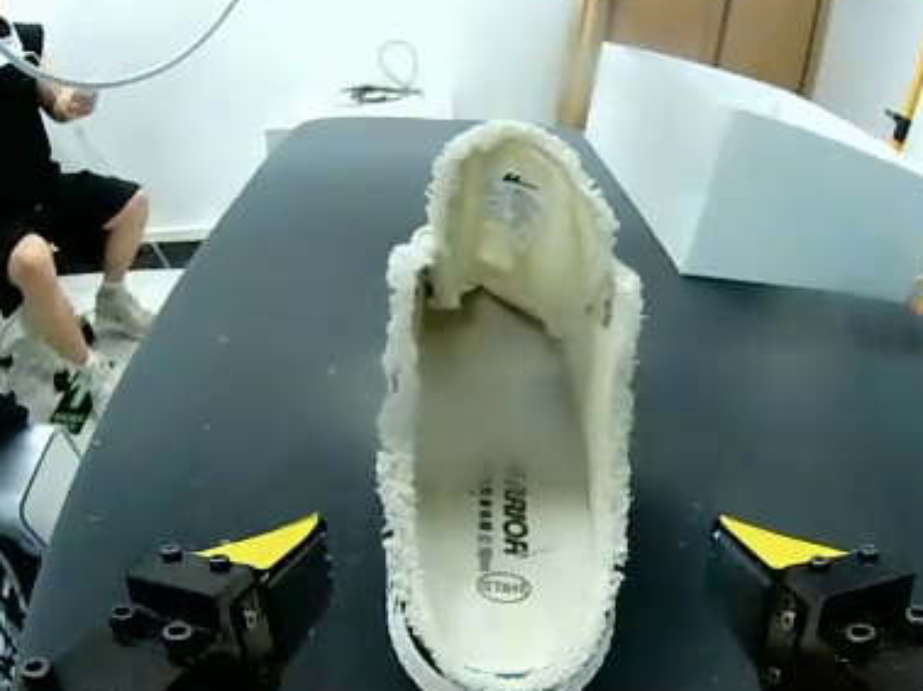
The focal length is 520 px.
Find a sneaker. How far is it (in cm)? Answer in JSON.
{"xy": [501, 428], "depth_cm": 20.6}
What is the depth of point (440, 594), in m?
0.145
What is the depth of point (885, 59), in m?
1.046
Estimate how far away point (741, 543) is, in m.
0.092
